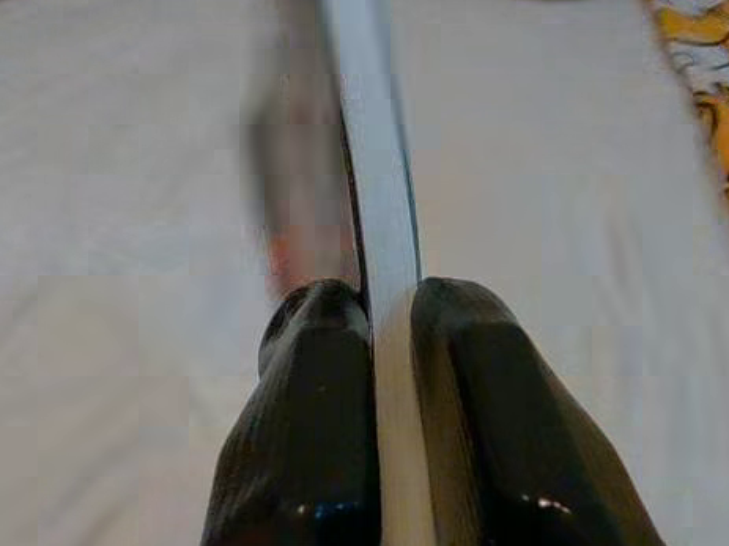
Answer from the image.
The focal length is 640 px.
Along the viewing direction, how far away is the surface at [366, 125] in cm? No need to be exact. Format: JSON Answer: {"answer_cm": 10}
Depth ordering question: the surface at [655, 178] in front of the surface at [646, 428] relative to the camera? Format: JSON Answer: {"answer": false}
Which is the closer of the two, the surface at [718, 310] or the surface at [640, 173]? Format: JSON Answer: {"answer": "surface at [718, 310]"}
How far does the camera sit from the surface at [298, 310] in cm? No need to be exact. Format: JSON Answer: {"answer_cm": 9}
